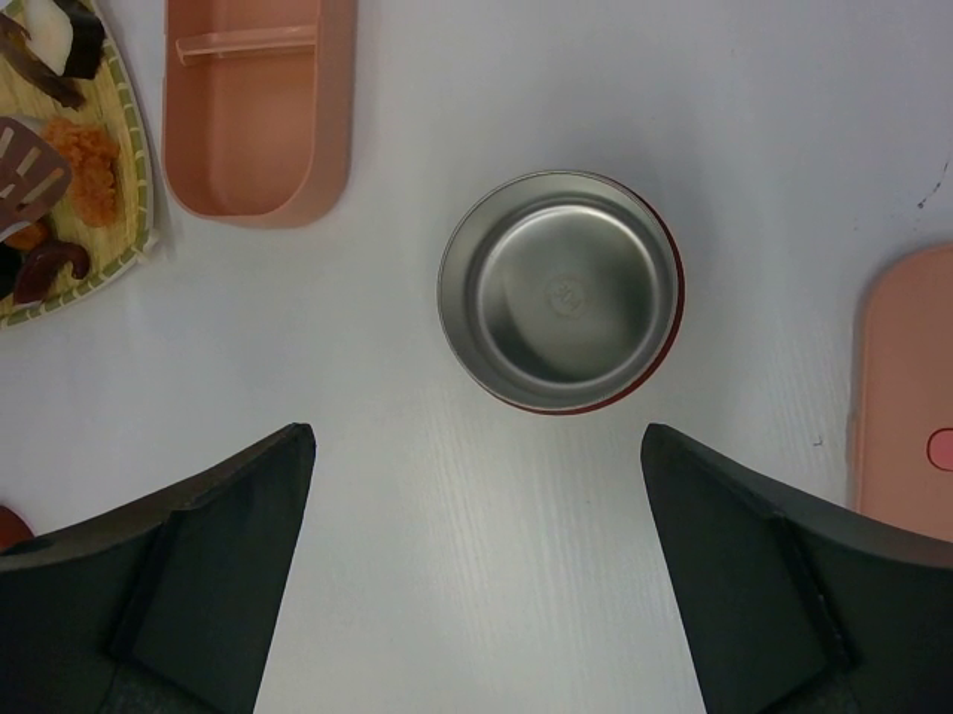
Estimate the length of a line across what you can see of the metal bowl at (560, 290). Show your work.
True span ~ 11.3 cm
Edges: (438, 292), (682, 292)
Span in the image = 682 - 438 = 244 px
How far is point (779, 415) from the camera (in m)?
0.29
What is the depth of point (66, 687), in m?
0.07
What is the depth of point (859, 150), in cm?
27.5
